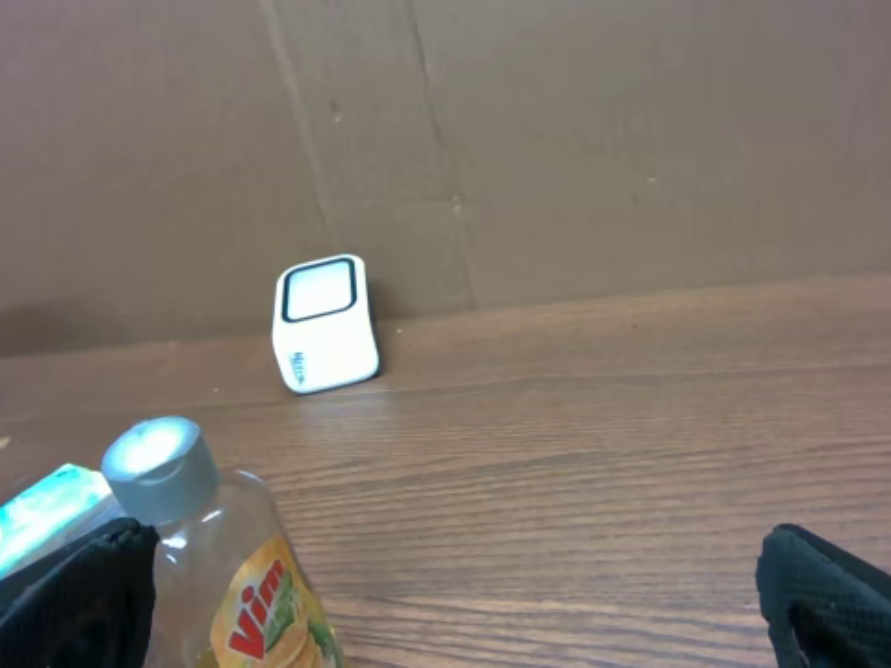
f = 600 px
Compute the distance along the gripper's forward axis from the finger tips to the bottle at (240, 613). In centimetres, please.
7.6 centimetres

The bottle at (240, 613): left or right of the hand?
left

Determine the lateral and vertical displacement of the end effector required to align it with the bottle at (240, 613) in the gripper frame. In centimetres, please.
left: 8.1 centimetres, down: 10.4 centimetres

